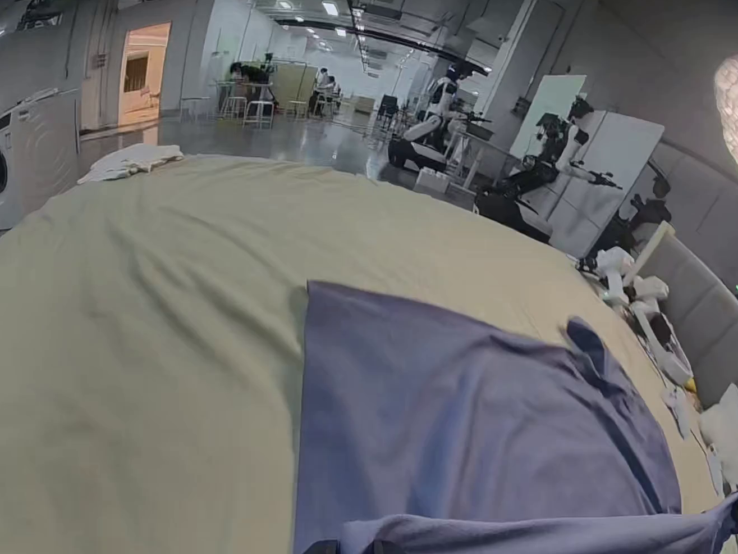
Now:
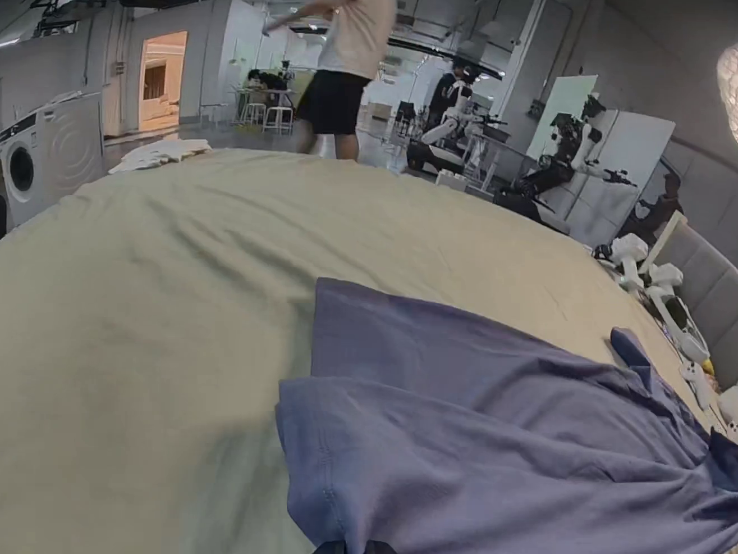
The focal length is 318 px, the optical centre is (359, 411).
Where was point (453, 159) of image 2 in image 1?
[435, 156]
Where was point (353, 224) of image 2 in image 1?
[328, 254]
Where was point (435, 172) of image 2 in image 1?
[416, 169]
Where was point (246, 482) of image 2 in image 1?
out of view
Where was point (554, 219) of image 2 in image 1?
[536, 220]
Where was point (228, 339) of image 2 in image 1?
[191, 423]
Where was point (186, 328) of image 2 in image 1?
[148, 407]
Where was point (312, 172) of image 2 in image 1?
[287, 183]
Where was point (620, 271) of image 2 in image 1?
[604, 285]
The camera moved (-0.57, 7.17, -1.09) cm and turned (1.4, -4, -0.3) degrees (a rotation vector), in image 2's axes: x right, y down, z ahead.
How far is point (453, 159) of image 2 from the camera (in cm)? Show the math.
Match in image 1: (435, 156)
Lens distortion: too large to triangulate
Depth by eye ≈ 281.9 cm
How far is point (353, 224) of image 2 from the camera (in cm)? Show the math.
Match in image 1: (328, 254)
Lens distortion: too large to triangulate
Depth by eye ≈ 42.7 cm
